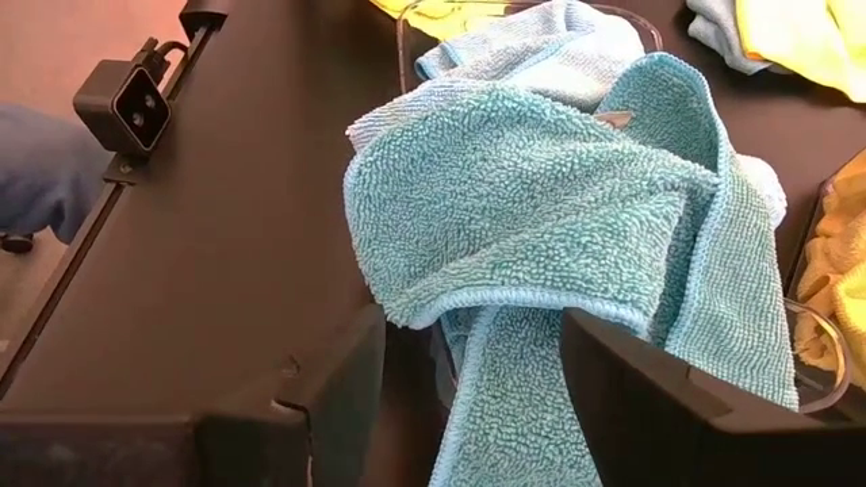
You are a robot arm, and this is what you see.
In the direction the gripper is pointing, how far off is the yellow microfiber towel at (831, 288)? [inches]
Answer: 6.4 in
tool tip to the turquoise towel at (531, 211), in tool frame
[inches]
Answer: right 1.0 in, up 0.4 in and forward 2.4 in
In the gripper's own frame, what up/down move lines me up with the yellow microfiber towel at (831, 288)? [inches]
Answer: down 2.8 in
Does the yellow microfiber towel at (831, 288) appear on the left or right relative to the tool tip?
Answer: right
